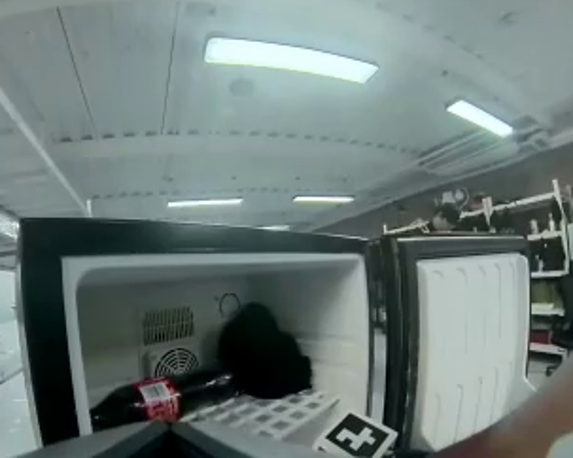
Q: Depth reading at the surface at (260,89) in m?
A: 2.63 m
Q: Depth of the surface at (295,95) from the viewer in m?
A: 2.84 m
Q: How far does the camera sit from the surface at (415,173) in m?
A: 5.05 m
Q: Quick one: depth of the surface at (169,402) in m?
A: 0.27 m
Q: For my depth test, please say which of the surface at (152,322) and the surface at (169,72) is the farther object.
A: The surface at (169,72)
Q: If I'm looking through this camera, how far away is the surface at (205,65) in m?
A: 2.13 m
